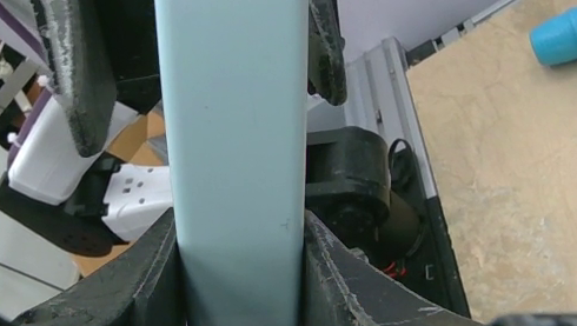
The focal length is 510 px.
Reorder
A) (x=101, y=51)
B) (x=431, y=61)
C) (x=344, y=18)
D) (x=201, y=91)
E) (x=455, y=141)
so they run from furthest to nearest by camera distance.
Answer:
1. (x=344, y=18)
2. (x=431, y=61)
3. (x=455, y=141)
4. (x=101, y=51)
5. (x=201, y=91)

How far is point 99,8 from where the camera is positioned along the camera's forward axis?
0.17 meters

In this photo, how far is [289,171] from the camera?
0.338 ft

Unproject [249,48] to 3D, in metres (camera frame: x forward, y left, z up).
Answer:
(0.092, 0.007, 0.021)

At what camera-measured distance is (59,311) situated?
7.2 cm

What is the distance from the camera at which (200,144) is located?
9.9cm

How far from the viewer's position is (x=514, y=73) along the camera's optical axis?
53.0 cm

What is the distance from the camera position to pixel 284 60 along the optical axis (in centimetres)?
9.3

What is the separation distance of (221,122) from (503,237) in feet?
1.35

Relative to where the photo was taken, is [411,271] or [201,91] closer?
[201,91]

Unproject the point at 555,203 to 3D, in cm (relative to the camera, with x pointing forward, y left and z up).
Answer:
(43.6, -21.8, -3.3)

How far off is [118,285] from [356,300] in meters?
0.04

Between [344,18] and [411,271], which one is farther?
[344,18]

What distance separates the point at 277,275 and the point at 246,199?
0.065 feet

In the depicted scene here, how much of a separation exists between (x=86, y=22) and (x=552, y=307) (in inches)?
15.45

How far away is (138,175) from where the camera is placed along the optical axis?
18.79 inches

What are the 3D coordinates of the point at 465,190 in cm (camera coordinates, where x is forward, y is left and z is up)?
(50.1, -16.7, -2.6)

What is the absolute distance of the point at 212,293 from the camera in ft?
0.37

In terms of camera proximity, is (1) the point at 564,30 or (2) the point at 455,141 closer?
(1) the point at 564,30

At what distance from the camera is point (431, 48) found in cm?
65.6

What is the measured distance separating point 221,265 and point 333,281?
2.9cm

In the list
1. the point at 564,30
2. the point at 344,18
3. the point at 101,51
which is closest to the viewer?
the point at 101,51
